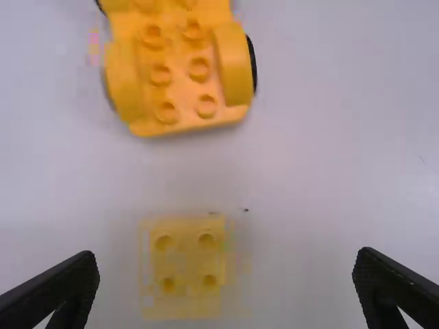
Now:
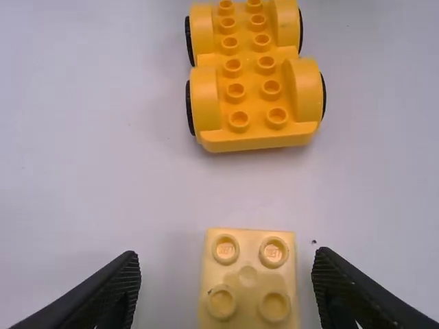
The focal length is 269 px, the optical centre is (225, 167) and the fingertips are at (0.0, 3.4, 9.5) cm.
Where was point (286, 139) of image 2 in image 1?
[218, 125]
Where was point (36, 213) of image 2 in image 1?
out of view
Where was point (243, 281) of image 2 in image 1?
[181, 267]
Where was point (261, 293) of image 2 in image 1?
[198, 276]
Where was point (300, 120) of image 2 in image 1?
[231, 105]
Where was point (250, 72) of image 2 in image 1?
[175, 40]
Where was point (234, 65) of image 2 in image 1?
[156, 33]
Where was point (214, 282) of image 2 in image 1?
[156, 271]
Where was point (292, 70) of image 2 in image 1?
[218, 47]
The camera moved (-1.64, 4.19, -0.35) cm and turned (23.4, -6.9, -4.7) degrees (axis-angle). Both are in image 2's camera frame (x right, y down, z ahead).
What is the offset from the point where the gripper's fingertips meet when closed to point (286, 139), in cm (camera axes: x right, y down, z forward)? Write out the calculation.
In image 1: (218, 125)
Lens distortion: small
Without the rotation = (218, 125) rotated by (-23.4, 6.9, 4.7) degrees = (250, 238)
Shift in y = 238 - 139 = 99 px
Pixels from centre = 238 - 167 = 71 px
Depth = (focal length * move down - pixels from centre * move ahead) / shift = (269 * 4.19 - 71 * (-0.35)) / 99 = (1127.11 - (-24.85)) / 99 = 1151.96 / 99 = 11.6 cm
Right of the camera = (x - centre x) * depth / focal length = (286 - 225) * 11.6 / 269 = 2.6 cm
Down from the camera = (y - centre y) * depth / focal length = (139 - 167) * 11.6 / 269 = -1.2 cm
Offset = (right, down, depth) - fingertips = (2.6, -1.2, 11.6) - (0.0, 3.4, 9.5) = (2.6, -4.6, 2.1) cm
Is that point where the fingertips would close? no
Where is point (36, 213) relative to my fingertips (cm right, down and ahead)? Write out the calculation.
In image 1: out of view, so can't triangulate
Estimated depth ≈ 12.5 cm
Right of the camera = (x - centre x) * depth / focal length = (36 - 225) * 12.5 / 269 = -8.8 cm
Down from the camera = (y - centre y) * depth / focal length = (213 - 167) * 12.5 / 269 = 2.1 cm
Offset = (right, down, depth) - fingertips = (-8.8, 2.1, 12.5) - (0.0, 3.4, 9.5) = (-8.8, -1.3, 3.0) cm
Is that point where the fingertips would close? no
